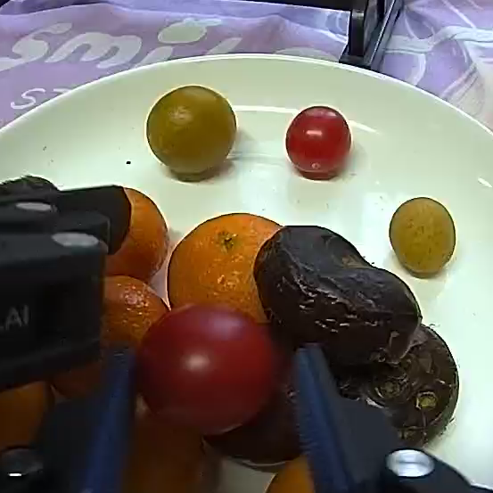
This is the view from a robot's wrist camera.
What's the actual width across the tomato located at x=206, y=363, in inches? 1.2in
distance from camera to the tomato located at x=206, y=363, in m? 0.107m
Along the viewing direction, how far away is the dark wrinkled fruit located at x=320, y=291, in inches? 5.0in
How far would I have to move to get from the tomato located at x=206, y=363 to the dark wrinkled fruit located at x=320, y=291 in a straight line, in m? 0.036m
